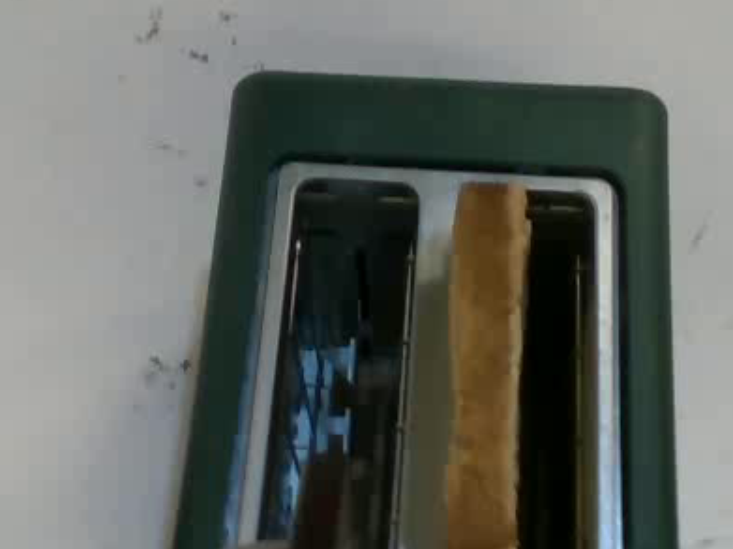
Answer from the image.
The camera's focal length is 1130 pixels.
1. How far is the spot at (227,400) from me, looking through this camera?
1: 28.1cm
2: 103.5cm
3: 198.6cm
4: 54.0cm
1
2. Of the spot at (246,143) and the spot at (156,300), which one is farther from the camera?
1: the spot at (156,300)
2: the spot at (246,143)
1
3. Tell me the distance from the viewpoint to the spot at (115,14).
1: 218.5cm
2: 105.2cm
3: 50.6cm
3
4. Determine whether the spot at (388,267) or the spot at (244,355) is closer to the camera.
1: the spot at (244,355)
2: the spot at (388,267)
1
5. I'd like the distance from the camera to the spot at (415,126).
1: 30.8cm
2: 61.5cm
1
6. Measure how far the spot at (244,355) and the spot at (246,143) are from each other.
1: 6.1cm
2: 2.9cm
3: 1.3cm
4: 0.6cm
1
